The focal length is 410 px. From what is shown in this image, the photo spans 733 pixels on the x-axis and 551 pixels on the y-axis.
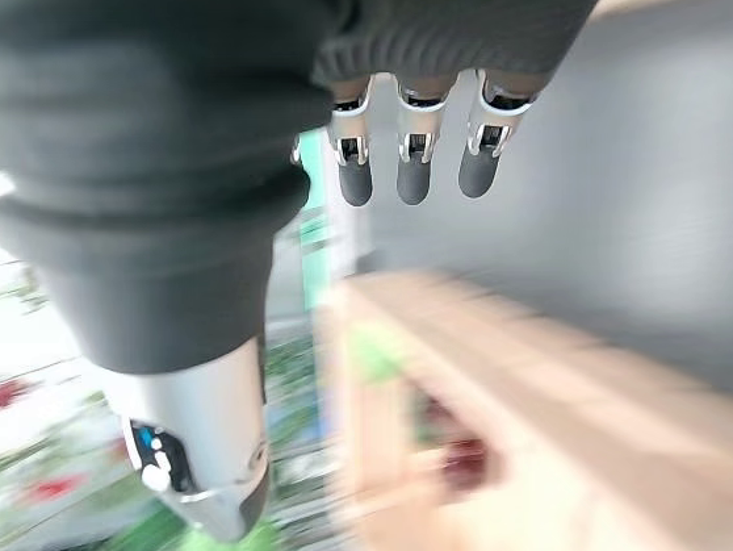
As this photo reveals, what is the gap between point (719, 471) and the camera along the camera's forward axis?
19.1 centimetres

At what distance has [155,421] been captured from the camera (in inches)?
2.98

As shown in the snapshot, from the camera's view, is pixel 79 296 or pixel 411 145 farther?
pixel 411 145

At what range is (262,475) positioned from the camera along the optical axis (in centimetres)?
9.8

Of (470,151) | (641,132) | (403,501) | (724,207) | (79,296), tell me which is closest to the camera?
(79,296)

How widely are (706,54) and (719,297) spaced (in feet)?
0.440

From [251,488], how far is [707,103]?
0.294m

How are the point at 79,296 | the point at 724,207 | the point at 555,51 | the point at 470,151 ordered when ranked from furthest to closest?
the point at 724,207 > the point at 470,151 > the point at 555,51 > the point at 79,296

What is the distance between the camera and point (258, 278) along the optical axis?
7.4 cm

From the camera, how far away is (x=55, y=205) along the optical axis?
56 mm

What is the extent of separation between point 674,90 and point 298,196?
276 mm

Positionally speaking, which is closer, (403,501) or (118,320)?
(118,320)

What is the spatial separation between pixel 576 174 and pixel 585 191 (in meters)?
0.015

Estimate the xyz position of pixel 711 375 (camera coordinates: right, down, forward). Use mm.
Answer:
(210, 61, 255)

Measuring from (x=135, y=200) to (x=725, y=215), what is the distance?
0.295 metres

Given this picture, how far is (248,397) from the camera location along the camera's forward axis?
8.3 centimetres

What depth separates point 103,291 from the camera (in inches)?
2.43

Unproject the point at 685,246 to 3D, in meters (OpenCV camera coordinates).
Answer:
(0.193, -0.017, 0.259)

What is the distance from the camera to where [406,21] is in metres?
0.069

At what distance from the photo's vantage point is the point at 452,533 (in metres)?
0.548

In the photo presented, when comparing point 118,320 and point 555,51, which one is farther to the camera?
point 555,51

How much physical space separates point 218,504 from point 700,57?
309mm

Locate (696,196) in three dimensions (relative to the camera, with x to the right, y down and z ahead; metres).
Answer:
(0.192, -0.045, 0.249)
